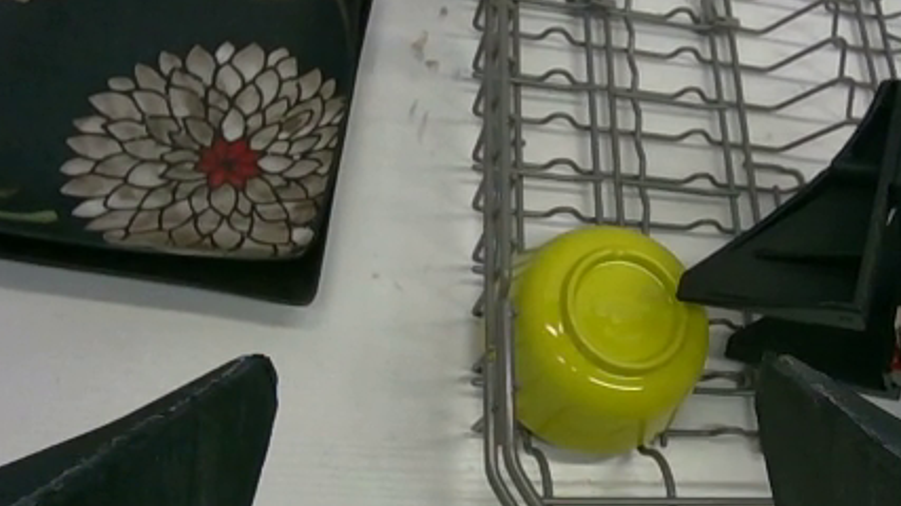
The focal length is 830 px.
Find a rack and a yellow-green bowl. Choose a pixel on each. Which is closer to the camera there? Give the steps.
Rack: pixel (701, 3), depth ≈ 52.9 cm
Yellow-green bowl: pixel (612, 351), depth ≈ 36.2 cm
Comparison: 36.2 < 52.9
Closer to the camera: yellow-green bowl
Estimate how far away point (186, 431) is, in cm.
11.3
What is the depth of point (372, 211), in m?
0.424
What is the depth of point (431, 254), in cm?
42.3
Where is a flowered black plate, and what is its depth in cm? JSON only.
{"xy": [110, 87], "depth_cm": 39.3}
